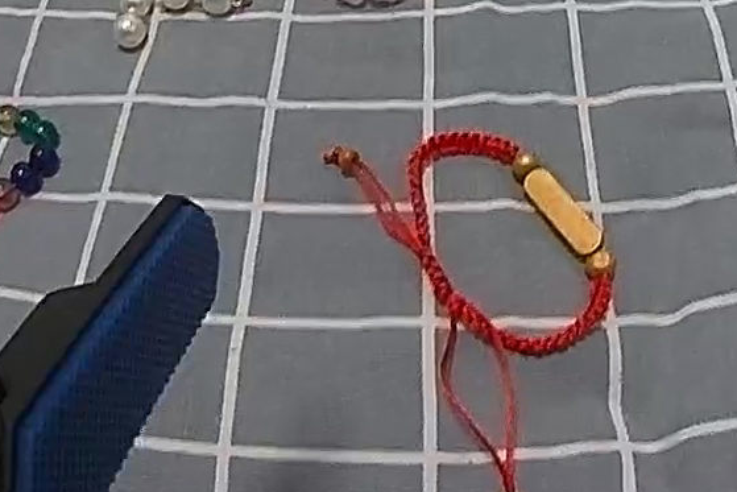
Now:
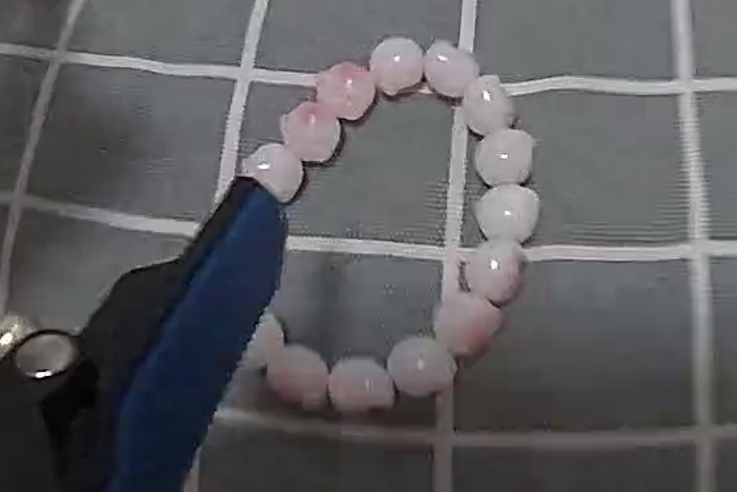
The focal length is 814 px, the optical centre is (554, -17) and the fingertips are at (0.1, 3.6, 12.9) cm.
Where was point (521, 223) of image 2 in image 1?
out of view
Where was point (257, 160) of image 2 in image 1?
out of view
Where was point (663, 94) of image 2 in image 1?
out of view
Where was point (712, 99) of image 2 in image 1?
out of view
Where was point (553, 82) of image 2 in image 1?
out of view
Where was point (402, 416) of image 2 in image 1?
[405, 5]
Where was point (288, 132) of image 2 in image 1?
out of view
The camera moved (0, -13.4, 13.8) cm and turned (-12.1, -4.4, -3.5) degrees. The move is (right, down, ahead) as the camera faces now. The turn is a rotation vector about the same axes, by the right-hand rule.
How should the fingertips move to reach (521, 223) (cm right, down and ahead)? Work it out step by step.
Same point in image 1: out of view, so can't triangulate
Depth by eye: about 15.5 cm
Right of the camera = (x - centre x) * depth / focal length = (521 - 554) * 15.5 / 814 = -0.6 cm
Down from the camera = (y - centre y) * depth / focal length = (223 - (-17)) * 15.5 / 814 = 4.6 cm
From the fingertips = (right, down, depth) - fingertips = (-0.6, 4.6, 15.5) - (0.1, 3.6, 12.9) = (-0.7, 1.0, 2.6) cm
If I closed now, would that point be between the fingertips? no
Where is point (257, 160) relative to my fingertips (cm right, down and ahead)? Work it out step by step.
Same point in image 1: out of view, so can't triangulate
Depth by eye: about 15.5 cm
Right of the camera: about -6.0 cm
Down from the camera: about 3.6 cm
From the fingertips = (right, down, depth) - fingertips = (-6.0, 3.6, 15.5) - (0.1, 3.6, 12.9) = (-6.1, 0.0, 2.6) cm
If I closed now, would that point be between the fingertips? no
